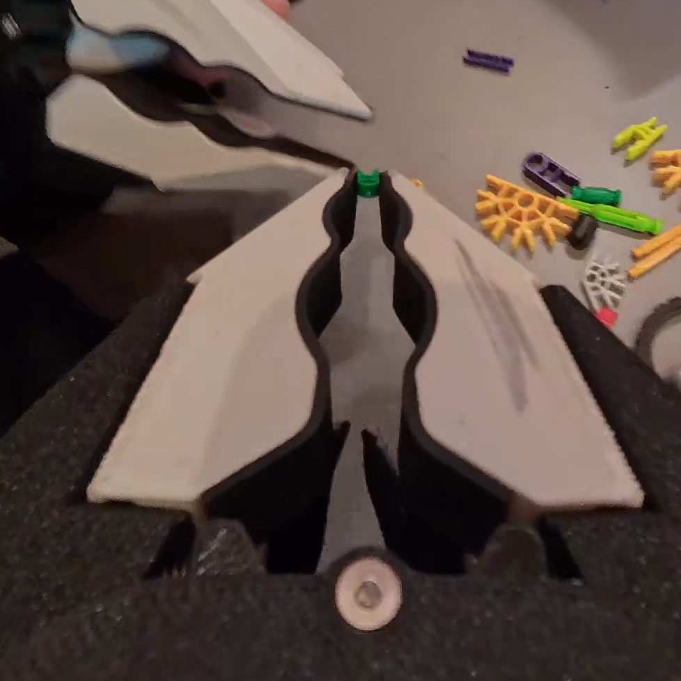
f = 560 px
The distance from the camera to the grey table at pixel (428, 1) comes out to 25 cm.
Between the point at (535, 501) and the point at (55, 193), the more distant from the lens is the point at (55, 193).
From the look of it, the point at (113, 143) is 17 cm from the camera.
The point at (399, 168) lies at roughly 23 cm from the camera.
The distance between the lens and the point at (58, 235) is 41 cm.
The point at (617, 57) sits 22 cm from the camera.
The point at (373, 322) lies at roughly 22 cm from the camera.
